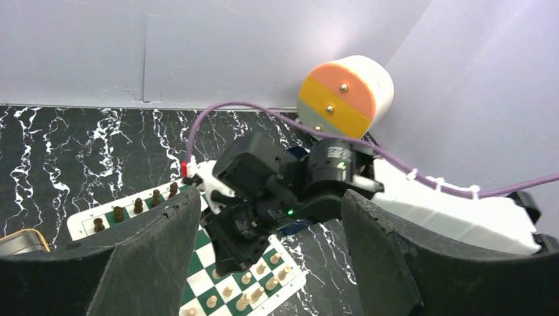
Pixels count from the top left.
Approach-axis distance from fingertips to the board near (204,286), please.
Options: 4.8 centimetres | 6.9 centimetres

6.9 centimetres

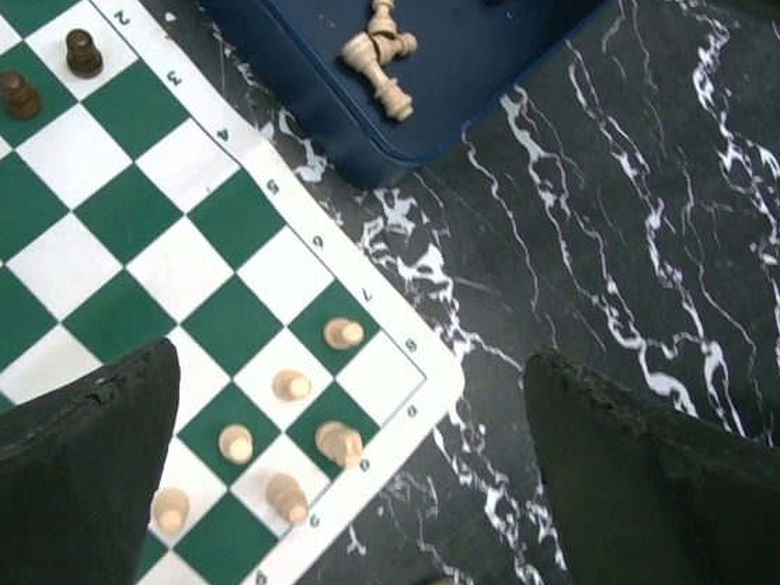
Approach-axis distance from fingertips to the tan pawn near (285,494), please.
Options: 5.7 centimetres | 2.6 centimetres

2.6 centimetres

